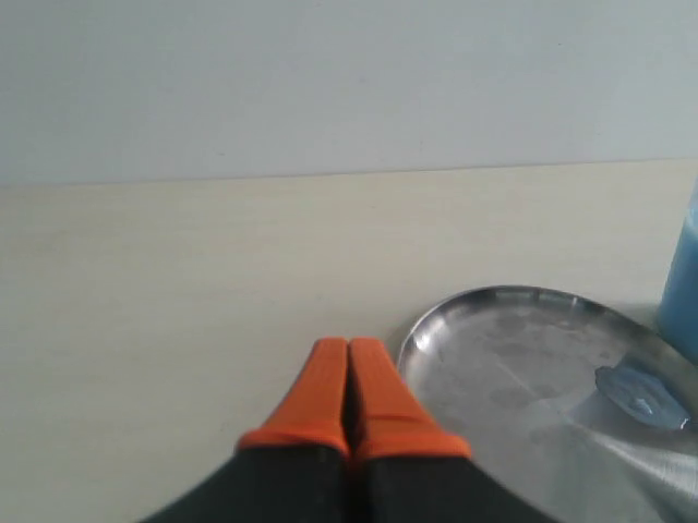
the spot at (216,157) distance from lens - 641 millimetres
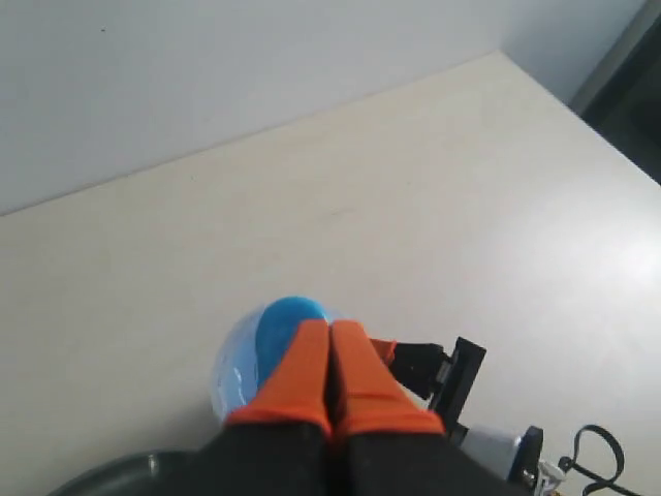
the spot at (312,433) distance from lens - 73 millimetres
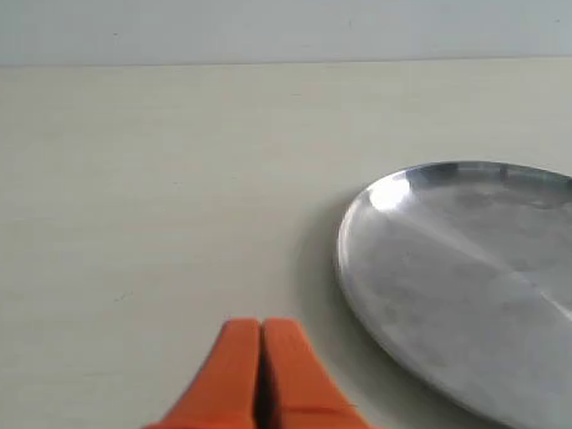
the spot at (475,327) distance from lens - 349 millimetres
